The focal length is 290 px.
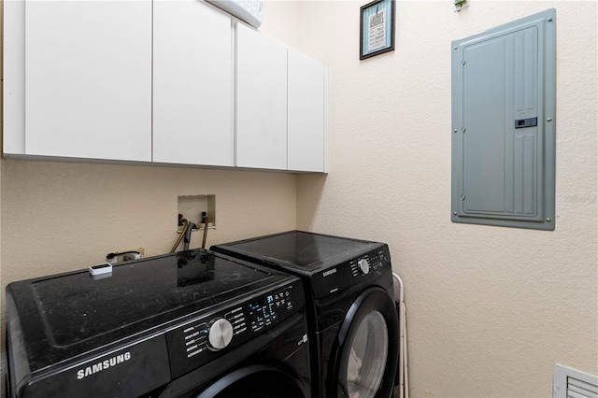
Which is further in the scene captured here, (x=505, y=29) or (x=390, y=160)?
(x=390, y=160)

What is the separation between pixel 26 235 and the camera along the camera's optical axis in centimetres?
110

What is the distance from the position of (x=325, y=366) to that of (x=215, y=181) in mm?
1127

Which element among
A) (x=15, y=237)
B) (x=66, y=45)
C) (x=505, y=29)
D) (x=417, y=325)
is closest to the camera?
(x=66, y=45)

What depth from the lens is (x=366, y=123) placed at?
69.2 inches

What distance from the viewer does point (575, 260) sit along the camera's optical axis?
1.14 meters

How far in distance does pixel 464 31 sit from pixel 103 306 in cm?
185

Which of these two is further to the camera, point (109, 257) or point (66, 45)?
point (109, 257)

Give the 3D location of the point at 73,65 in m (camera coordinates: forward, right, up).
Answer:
(0.92, -0.72, 0.43)

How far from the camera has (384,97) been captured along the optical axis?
1.67 metres

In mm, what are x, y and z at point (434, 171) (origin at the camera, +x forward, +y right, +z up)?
(1501, 714, 145)

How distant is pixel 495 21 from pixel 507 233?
3.18 feet

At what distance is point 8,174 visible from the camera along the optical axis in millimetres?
1056

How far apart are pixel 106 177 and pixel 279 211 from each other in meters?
1.09

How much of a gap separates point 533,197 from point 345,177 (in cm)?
97

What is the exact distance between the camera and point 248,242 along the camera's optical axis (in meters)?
1.63

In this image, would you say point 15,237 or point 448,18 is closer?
point 15,237

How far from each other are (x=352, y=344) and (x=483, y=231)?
814 millimetres

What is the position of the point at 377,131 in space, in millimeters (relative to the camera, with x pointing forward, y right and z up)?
(1711, 473, 405)

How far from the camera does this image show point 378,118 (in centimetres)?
170

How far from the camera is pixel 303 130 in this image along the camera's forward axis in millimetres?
1751

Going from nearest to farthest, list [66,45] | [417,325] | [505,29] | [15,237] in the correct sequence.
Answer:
[66,45] < [15,237] < [505,29] < [417,325]

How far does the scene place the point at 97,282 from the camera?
98 cm
